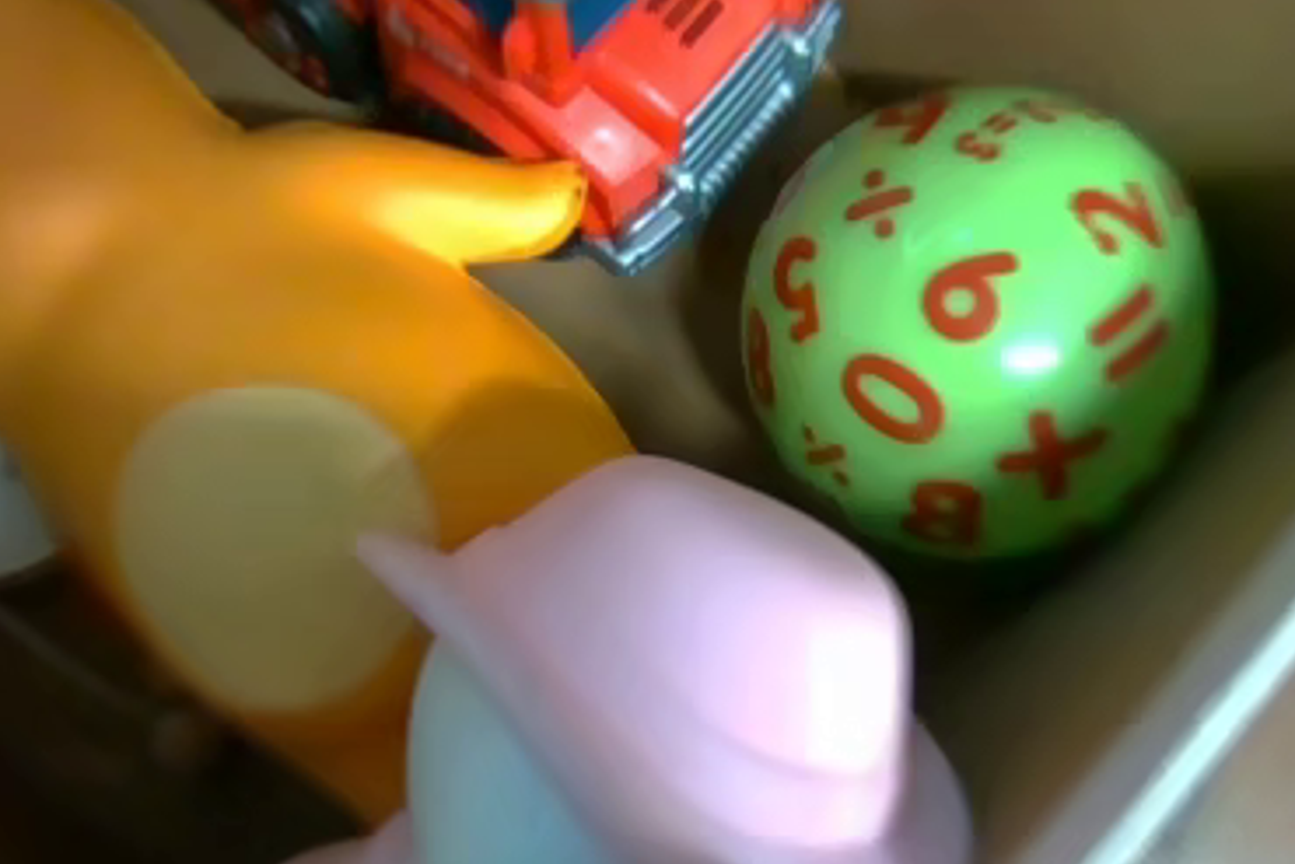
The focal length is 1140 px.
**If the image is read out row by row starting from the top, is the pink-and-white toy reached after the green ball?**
yes

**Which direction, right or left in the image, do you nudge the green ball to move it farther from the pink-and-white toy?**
right

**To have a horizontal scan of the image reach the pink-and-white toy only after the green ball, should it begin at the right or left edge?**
right

